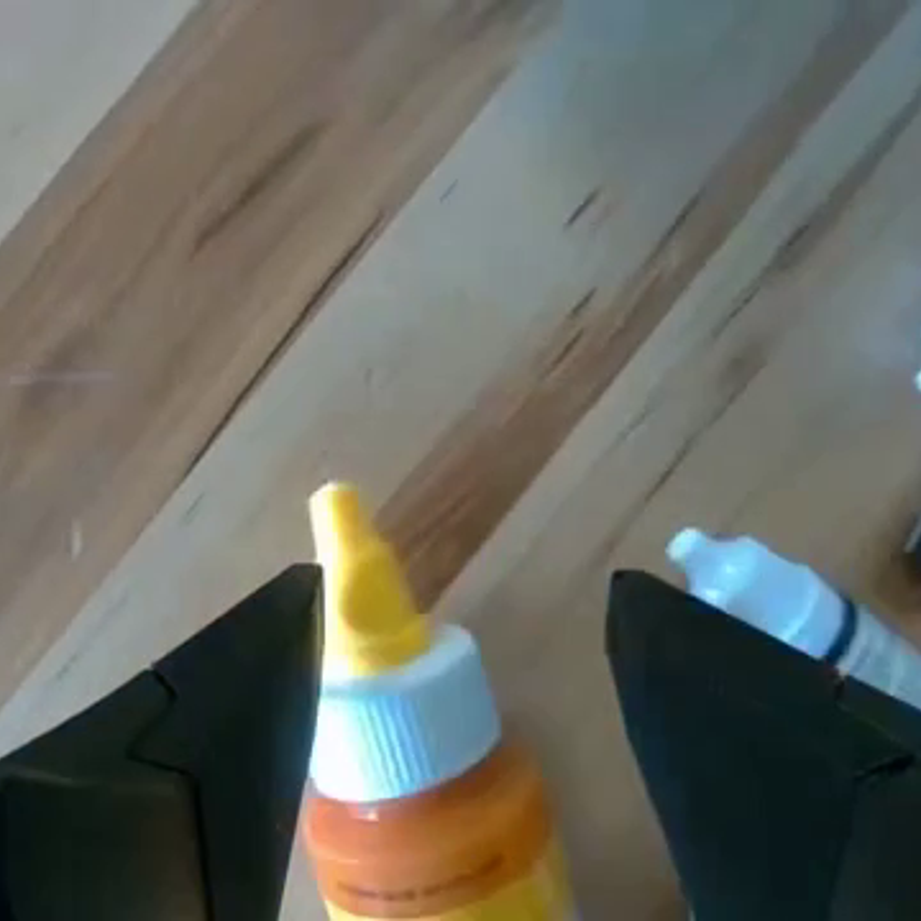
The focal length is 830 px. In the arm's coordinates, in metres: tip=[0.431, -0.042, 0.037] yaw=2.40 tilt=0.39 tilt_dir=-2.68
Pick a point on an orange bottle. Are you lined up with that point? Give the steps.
Orange bottle: at (405, 766)
Going straight down, the gripper lands at: (443, 587)
Offset right in the picture ≈ -0.009 m
Offset up in the picture ≈ -0.021 m
Picture right, in the arm's axes = (cos(yaw), sin(yaw)) = (cos(2.40), sin(2.40)) = (-0.737, 0.675)
Picture up, in the arm's axes = (-sin(yaw), cos(yaw)) = (-0.675, -0.737)
Move = offset right × picture right + offset up × picture up = -0.009 × (-0.737, 0.675) + (-0.021) × (-0.675, -0.737) = (0.021, 0.009) m
Goal = tip + move = (0.431, -0.042) + (0.021, 0.009) = (0.452, -0.033) m
Distance to move = √(0.021² + 0.009²) = 0.023 m
Lined up (within 0.02 m)? 0.023 ≥ 0.02, so no
